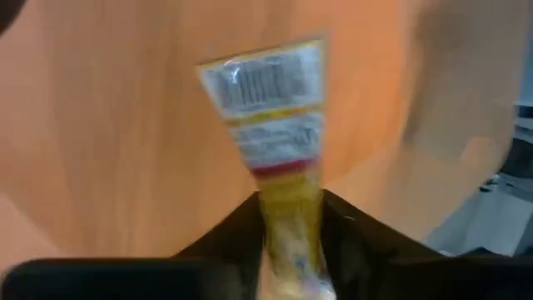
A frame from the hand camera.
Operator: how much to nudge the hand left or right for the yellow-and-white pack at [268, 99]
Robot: left by 0.010 metres
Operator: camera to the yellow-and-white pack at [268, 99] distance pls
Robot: 0.078 metres
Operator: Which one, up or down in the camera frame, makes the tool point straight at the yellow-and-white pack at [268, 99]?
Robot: up
